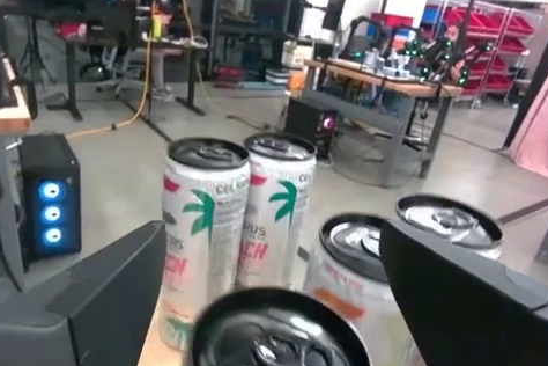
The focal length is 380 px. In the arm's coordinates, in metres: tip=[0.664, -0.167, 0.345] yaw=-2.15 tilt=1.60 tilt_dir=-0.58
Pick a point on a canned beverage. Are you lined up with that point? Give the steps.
Canned beverage: pixel (273, 341)
Going straight down, the gripper lands at: (268, 327)
Offset right in the image ~ 0.001 m
Offset up in the image ~ -0.005 m
Image right, in the arm's axes = (cos(yaw), sin(yaw)) = (cos(-2.15), sin(-2.15)) = (-0.547, -0.837)
Image up, in the arm's axes = (-sin(yaw), cos(yaw)) = (0.837, -0.547)
Move = offset right * image right + offset up * image up = 0.001 * (-0.547, -0.837) + (-0.005) * (0.837, -0.547) = (-0.005, 0.002) m
Target = tip + move = (0.664, -0.167) + (-0.005, 0.002) = (0.659, -0.165) m
Length of the move = sqrt((-0.005)**2 + 0.002**2) = 0.005 m
Lined up (within 0.02 m)? 0.005 < 0.02, so yes
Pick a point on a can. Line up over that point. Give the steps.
Can: pixel (280, 153)
Going straight down, the gripper lands at: (268, 327)
Offset right in the image ~ 0.015 m
Offset up in the image ~ 0.154 m
Image right, in the arm's axes = (cos(yaw), sin(yaw)) = (cos(-2.15), sin(-2.15)) = (-0.547, -0.837)
Image up, in the arm's axes = (-sin(yaw), cos(yaw)) = (0.837, -0.547)
Move = offset right * image right + offset up * image up = 0.015 * (-0.547, -0.837) + 0.154 * (0.837, -0.547) = (0.121, -0.097) m
Target = tip + move = (0.664, -0.167) + (0.121, -0.097) = (0.785, -0.264) m
Length of the move = sqrt(0.121**2 + (-0.097)**2) = 0.155 m
Lined up before moving (within 0.02 m)? 0.155 >= 0.02, so no
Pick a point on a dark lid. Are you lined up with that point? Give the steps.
Dark lid: pixel (200, 153)
Going straight down, the gripper lands at: (268, 327)
Offset right in the image ~ -0.038 m
Offset up in the image ~ 0.134 m
Image right, in the arm's axes = (cos(yaw), sin(yaw)) = (cos(-2.15), sin(-2.15)) = (-0.547, -0.837)
Image up, in the arm's axes = (-sin(yaw), cos(yaw)) = (0.837, -0.547)
Move = offset right * image right + offset up * image up = -0.038 * (-0.547, -0.837) + 0.134 * (0.837, -0.547) = (0.133, -0.041) m
Target = tip + move = (0.664, -0.167) + (0.133, -0.041) = (0.797, -0.208) m
Length of the move = sqrt(0.133**2 + (-0.041)**2) = 0.139 m
Lined up (within 0.02 m)? 0.139 >= 0.02, so no
